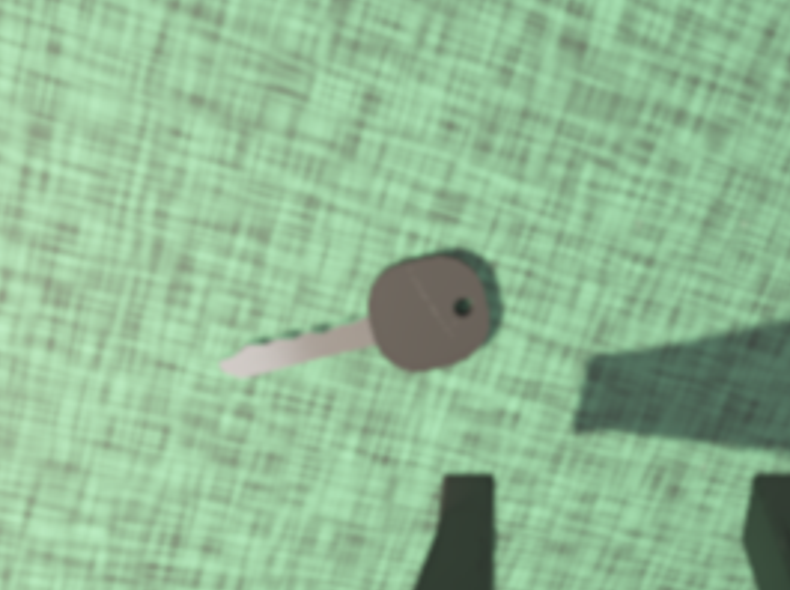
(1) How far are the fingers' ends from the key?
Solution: Looks like 5.3 cm.
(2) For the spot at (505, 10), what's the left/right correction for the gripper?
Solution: Roughly 2.0 cm left for the spot at (505, 10).
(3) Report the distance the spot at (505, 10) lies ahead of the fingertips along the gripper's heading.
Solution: Roughly 4.7 cm ahead of the tips.
